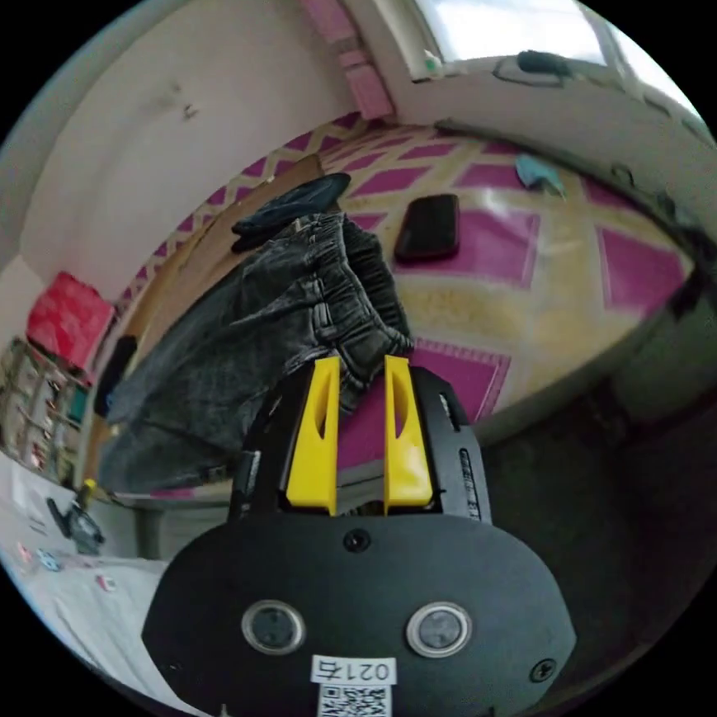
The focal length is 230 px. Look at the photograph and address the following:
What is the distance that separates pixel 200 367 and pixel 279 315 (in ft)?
0.809

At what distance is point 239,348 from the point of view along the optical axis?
0.439 m

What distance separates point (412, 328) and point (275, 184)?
171.5 centimetres

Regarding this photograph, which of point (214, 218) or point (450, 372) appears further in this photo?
point (214, 218)

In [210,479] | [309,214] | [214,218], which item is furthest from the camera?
[214,218]

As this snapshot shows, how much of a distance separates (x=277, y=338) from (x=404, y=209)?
16.92 inches

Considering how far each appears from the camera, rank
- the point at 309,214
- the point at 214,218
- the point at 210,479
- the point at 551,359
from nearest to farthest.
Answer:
the point at 551,359
the point at 210,479
the point at 309,214
the point at 214,218

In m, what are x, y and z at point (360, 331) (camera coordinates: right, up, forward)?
(0.002, 0.038, 0.323)

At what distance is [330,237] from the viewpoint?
1.554 feet

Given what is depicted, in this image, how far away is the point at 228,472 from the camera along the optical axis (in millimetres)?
332

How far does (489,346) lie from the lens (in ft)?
0.902

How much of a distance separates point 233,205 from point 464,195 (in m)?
2.163

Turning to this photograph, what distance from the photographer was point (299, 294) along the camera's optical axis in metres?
0.421

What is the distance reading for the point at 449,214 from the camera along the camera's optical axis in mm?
411

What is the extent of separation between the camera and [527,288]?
11.30 inches

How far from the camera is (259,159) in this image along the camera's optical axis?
1605 mm

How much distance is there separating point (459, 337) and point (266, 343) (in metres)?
0.322

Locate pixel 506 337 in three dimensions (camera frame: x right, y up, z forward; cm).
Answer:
(19.3, 2.7, 27.1)

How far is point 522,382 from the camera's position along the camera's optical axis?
0.239 metres

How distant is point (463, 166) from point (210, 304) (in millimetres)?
899

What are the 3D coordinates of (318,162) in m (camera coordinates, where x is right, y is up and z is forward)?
(-0.273, 1.318, 1.245)

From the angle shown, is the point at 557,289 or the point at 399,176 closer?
the point at 557,289

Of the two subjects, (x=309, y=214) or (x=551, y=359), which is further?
(x=309, y=214)
